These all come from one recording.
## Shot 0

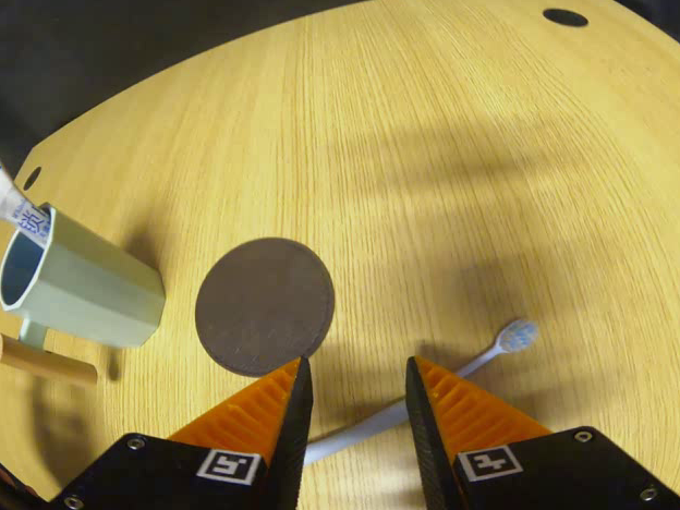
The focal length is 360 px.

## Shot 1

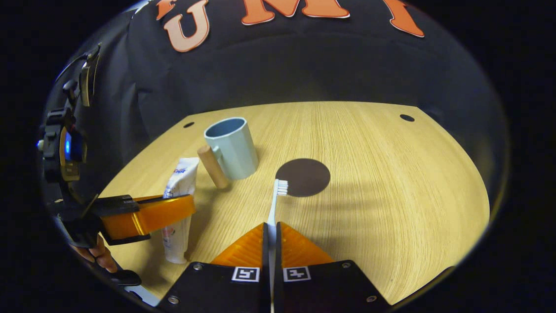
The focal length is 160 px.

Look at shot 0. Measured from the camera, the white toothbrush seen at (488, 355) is 6.1 inches away.
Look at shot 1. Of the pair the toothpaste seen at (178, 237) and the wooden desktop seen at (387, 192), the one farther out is the wooden desktop.
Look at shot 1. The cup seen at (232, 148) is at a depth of 9.5 inches.
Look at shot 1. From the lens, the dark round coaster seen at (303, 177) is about 10.5 inches away.
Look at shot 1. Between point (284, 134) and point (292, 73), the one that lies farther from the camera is point (292, 73).
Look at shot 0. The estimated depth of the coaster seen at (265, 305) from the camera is 8.1 inches.
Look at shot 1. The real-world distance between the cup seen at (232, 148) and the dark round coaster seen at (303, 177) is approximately 5.2 inches.
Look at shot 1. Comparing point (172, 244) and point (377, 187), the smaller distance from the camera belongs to point (172, 244).
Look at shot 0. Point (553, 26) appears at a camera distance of 9.2 inches.
